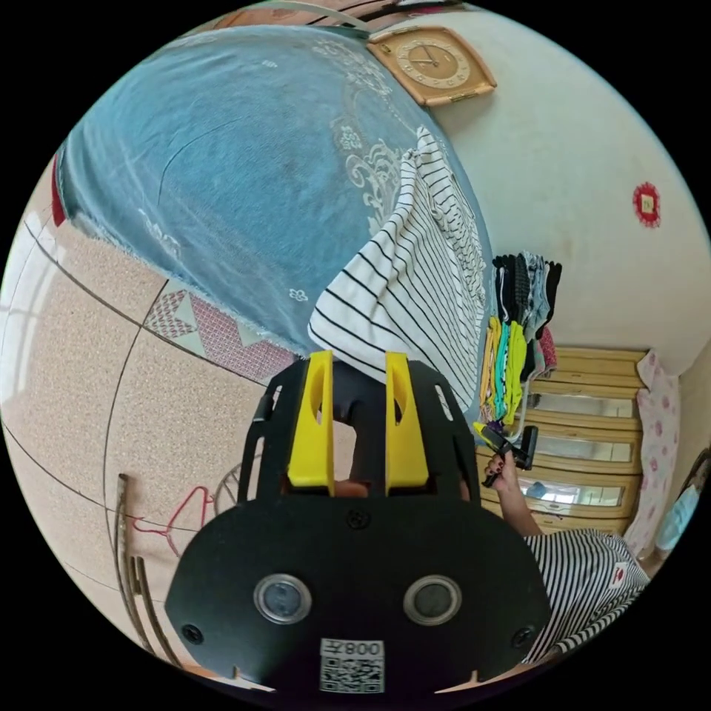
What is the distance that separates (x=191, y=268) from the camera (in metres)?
0.226

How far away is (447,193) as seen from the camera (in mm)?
403

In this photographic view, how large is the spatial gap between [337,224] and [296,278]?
6.9 cm

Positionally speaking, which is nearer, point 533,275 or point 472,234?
point 472,234

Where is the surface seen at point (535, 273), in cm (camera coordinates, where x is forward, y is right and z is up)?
(82.6, 97.1, 48.3)

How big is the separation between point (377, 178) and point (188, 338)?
0.641 meters

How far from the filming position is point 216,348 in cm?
57.6

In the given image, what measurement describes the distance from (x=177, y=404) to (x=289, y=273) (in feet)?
2.001

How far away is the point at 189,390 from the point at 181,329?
190mm

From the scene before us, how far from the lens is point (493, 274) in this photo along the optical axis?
1.003 m

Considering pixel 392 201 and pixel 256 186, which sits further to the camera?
pixel 392 201

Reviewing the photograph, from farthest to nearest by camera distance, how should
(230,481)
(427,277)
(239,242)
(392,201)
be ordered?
(230,481)
(427,277)
(392,201)
(239,242)

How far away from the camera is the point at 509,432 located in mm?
1671

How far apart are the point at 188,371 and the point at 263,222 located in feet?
1.926

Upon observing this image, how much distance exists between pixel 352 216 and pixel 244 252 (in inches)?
4.78

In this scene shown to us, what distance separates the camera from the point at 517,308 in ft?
2.846

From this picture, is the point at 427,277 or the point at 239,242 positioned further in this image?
the point at 427,277

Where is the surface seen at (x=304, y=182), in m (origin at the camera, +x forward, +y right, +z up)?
(0.149, -0.050, 0.169)

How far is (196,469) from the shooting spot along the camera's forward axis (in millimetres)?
528

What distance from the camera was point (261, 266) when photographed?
18.6 centimetres

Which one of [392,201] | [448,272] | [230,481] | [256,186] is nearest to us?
[256,186]

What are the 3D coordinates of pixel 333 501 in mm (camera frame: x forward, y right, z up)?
(51, -7, -39)

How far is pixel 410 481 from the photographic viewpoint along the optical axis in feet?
0.201
